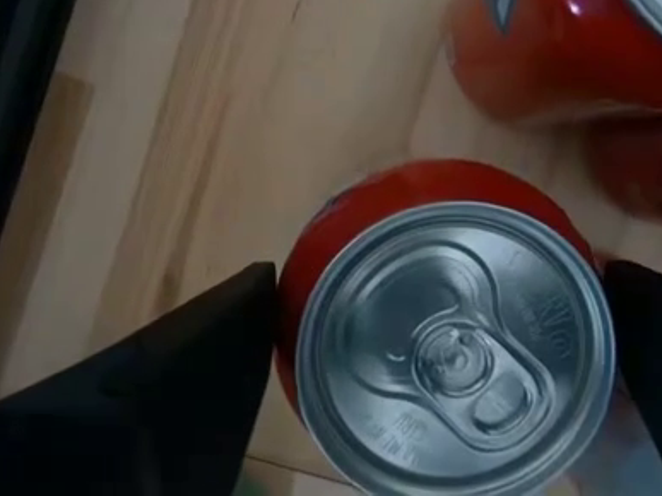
How should the gripper move laterally to line up with the red can at (621, 16): to the right or to the left?
Right.

Taking the red can at (621, 16) as reference, does the silver-grey can at (457, 348) lie to the right or left of it in the picture?
Left.

For reaching the red can at (621, 16), does the silver-grey can at (457, 348) go up or down in the picture?
Up.

